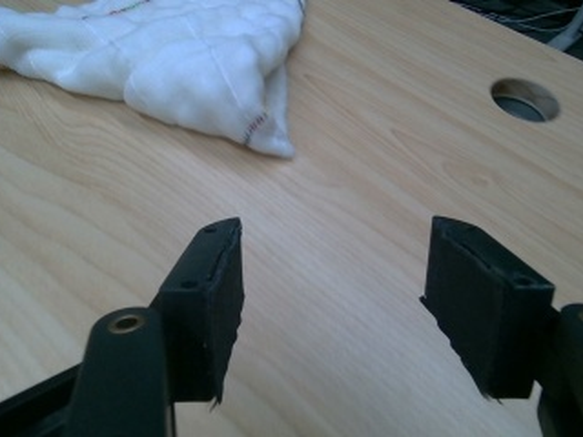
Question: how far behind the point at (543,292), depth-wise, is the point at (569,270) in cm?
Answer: I'd say 13.1 cm.

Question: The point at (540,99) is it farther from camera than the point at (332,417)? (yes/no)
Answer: Yes.

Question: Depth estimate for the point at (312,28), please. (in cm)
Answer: It's roughly 31.5 cm from the lens.

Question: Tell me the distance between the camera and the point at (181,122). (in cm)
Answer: The point at (181,122) sits about 23.1 cm away.

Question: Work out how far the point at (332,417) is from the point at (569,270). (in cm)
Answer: The distance is about 14.3 cm.

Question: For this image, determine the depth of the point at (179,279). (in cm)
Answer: The camera is 7.4 cm from the point at (179,279).

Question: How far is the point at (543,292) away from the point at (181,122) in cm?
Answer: Estimated: 20.8 cm.

